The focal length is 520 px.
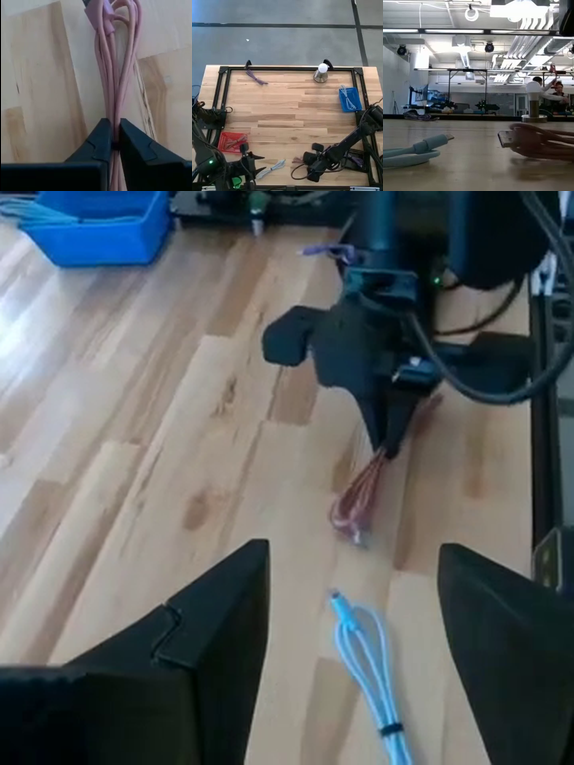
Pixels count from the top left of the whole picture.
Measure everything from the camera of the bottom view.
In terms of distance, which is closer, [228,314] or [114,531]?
[114,531]

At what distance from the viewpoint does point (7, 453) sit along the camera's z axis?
18.75 inches

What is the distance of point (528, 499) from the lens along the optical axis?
389 millimetres

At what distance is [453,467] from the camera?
16.27 inches

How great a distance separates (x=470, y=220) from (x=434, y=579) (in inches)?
9.00

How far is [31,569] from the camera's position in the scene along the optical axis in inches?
15.91

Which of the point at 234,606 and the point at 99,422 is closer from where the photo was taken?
the point at 234,606

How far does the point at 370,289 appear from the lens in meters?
0.328

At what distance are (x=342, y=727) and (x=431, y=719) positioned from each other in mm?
55

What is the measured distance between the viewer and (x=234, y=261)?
60.8 centimetres

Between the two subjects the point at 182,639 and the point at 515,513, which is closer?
the point at 182,639

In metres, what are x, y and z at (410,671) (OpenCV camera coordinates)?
(0.080, 0.125, 0.329)

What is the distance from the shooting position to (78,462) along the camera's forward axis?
0.460 metres

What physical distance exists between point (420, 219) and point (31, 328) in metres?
0.464

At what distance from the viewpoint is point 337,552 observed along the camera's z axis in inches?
15.06

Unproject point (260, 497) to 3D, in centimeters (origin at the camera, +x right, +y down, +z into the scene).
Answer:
(-2.1, 1.6, 41.7)

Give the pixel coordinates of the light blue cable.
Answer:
[369,668]

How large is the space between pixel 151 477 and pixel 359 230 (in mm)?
252
